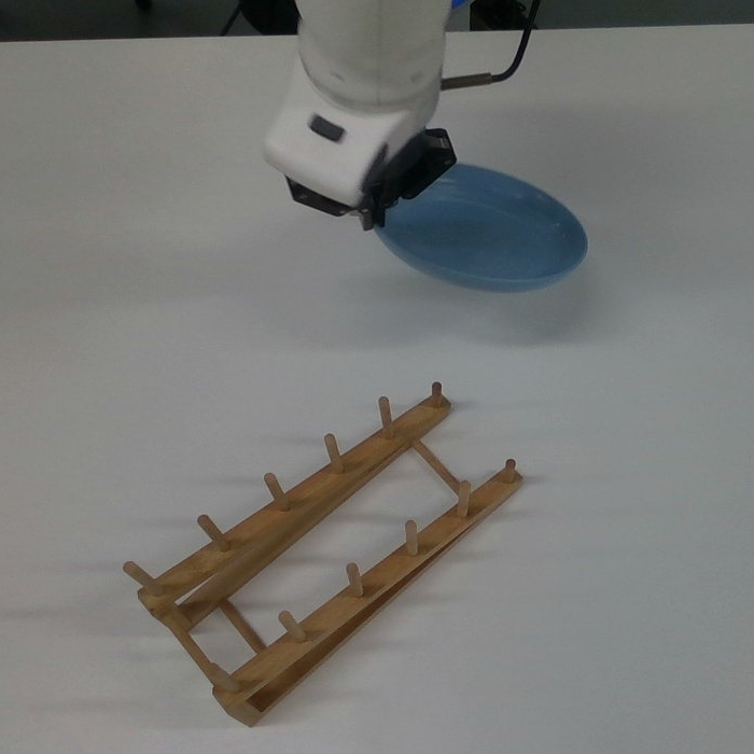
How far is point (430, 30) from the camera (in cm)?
52.2
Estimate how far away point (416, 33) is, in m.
0.514
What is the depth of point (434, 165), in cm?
72.4
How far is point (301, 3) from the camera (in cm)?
51.4
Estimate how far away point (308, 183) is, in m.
0.581
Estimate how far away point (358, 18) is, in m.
0.495
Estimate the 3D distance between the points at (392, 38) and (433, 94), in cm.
8.7
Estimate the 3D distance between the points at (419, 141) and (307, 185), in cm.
10.2
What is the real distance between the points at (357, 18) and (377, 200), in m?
0.270
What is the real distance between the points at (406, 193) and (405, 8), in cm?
26.1
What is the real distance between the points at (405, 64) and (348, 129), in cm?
5.7
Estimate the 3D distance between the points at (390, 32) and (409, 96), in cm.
6.6
